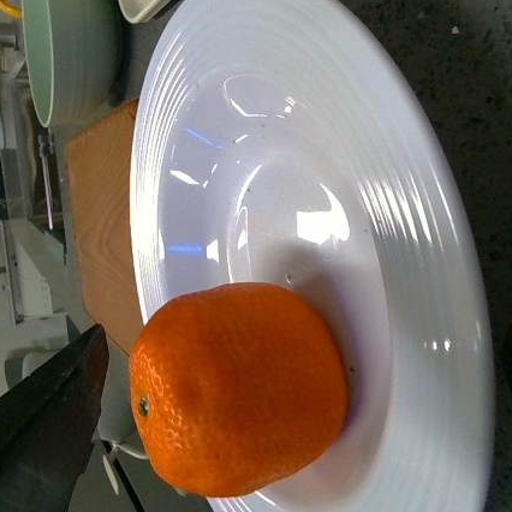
hand lateral shift for the wooden board seen at x=99, y=154: 14.4 centimetres left
gripper advance to level with the wooden board seen at x=99, y=154: 31.4 centimetres
